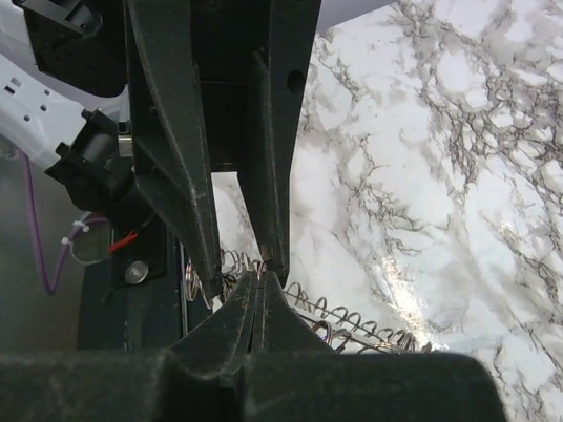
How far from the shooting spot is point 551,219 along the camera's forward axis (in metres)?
0.379

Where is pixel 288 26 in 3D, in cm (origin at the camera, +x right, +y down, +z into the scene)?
(0.3, -7.0, 15.8)

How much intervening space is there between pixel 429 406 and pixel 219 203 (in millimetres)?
490

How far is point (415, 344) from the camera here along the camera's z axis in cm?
35.1

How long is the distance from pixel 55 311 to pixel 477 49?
0.618 meters

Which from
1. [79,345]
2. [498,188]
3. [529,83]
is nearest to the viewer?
[498,188]

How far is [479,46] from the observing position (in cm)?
53.4

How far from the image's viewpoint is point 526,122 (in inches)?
17.65

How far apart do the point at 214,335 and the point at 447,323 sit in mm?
318

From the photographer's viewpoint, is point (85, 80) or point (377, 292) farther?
point (377, 292)

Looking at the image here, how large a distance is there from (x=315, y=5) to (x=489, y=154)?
0.348 m

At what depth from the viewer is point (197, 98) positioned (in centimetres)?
15.1

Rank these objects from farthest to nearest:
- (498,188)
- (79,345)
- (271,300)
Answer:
(79,345) > (498,188) > (271,300)

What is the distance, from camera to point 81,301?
0.481 m

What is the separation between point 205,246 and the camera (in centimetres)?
14.9

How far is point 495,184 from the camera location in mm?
417

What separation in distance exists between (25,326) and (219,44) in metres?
0.479

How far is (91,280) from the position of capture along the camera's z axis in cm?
49.4

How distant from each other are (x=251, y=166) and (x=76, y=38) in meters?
0.159

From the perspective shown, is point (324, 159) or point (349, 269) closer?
point (349, 269)

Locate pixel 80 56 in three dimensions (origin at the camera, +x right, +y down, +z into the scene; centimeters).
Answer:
(-12.6, -9.7, 25.9)

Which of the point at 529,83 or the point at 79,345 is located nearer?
the point at 79,345

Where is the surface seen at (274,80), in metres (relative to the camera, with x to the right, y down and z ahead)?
(-0.003, -0.050, 0.161)
